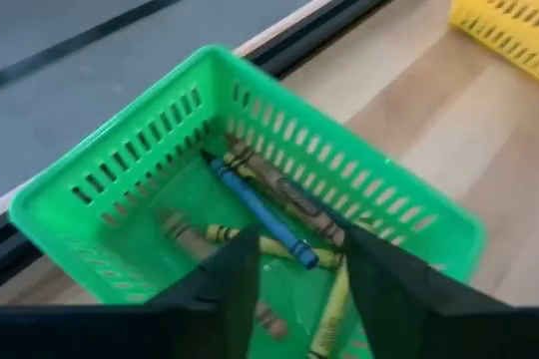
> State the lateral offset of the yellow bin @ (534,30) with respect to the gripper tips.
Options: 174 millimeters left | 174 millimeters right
174 millimeters right
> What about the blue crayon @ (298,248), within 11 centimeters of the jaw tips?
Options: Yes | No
Yes
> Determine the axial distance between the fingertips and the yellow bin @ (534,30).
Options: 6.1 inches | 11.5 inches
6.1 inches
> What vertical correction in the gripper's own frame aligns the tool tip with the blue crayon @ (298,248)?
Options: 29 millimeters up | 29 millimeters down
29 millimeters down
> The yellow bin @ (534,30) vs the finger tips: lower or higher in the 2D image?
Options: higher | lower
higher
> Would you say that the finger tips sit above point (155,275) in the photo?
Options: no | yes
yes
